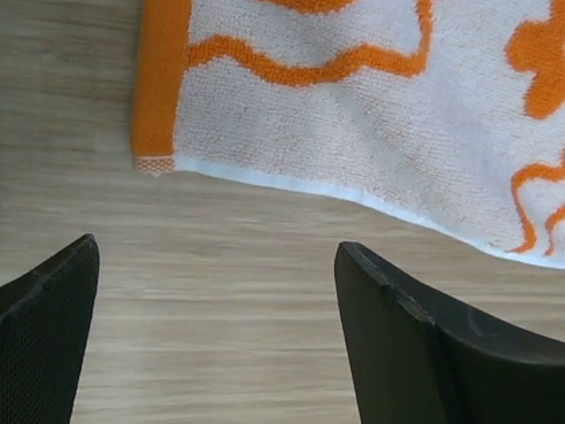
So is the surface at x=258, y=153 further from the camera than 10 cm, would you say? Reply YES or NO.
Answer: YES
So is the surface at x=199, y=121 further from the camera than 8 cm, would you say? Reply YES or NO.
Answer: YES
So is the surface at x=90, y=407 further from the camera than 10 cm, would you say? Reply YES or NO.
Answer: YES
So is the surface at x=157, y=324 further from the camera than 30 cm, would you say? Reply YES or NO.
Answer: NO
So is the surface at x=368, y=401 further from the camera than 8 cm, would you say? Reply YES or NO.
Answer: YES
